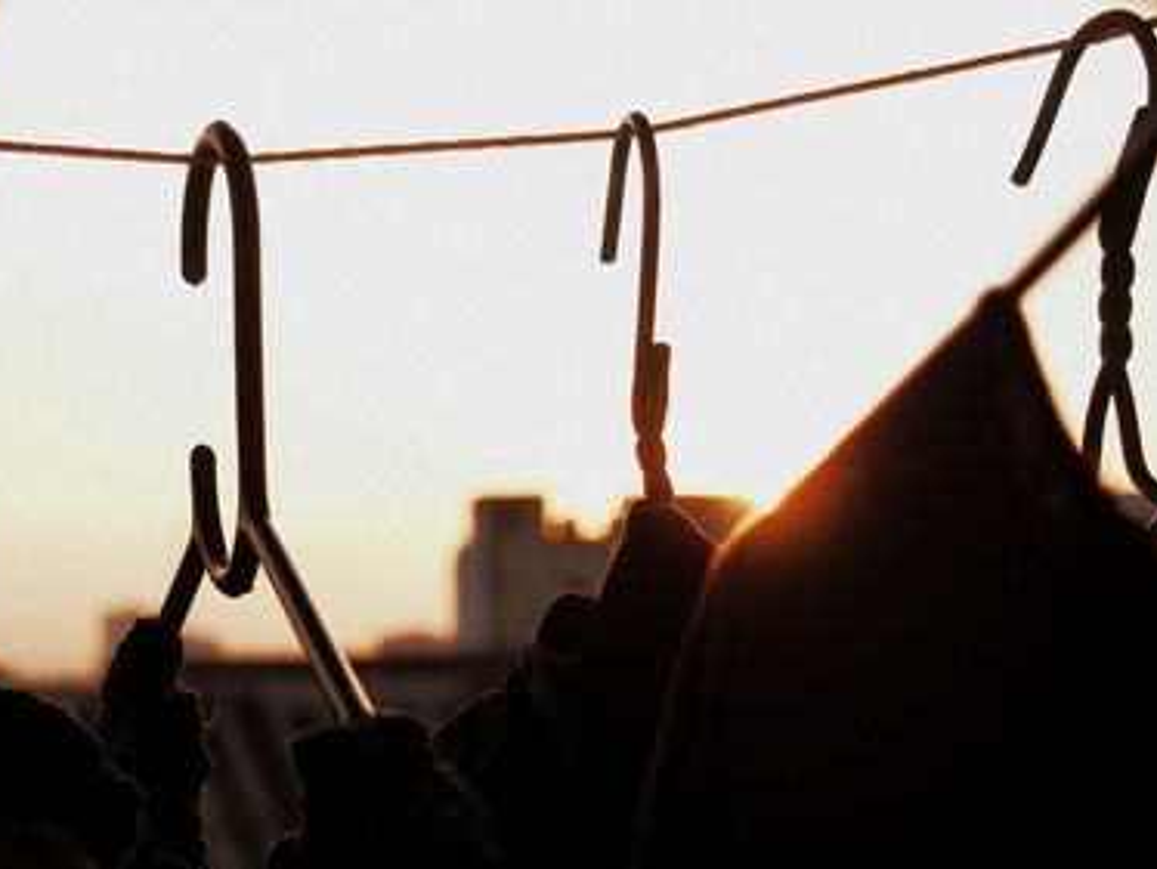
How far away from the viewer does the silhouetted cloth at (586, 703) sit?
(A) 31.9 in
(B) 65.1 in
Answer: A
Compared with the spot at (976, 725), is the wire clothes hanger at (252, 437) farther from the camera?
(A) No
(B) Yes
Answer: B
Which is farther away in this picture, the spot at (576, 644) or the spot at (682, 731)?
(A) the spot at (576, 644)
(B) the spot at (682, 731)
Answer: A
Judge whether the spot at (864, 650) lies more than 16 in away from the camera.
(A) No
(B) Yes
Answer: B
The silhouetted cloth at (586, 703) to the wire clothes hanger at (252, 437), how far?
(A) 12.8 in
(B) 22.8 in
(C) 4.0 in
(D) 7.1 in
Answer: C
